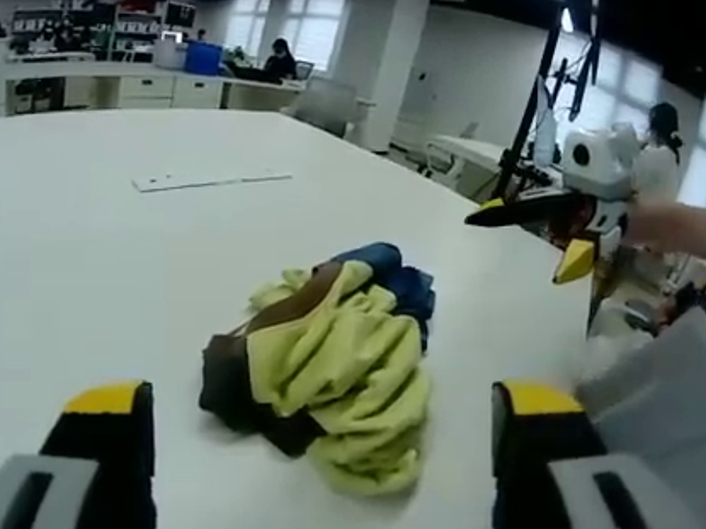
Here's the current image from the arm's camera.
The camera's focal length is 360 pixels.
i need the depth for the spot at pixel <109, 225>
Approx. 0.346 m.

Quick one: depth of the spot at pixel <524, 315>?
Approx. 0.451 m.

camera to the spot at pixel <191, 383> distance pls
Approx. 0.231 m.

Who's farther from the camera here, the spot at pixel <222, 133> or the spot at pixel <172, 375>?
The spot at pixel <222, 133>.

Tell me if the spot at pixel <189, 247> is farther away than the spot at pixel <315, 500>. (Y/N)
Y.

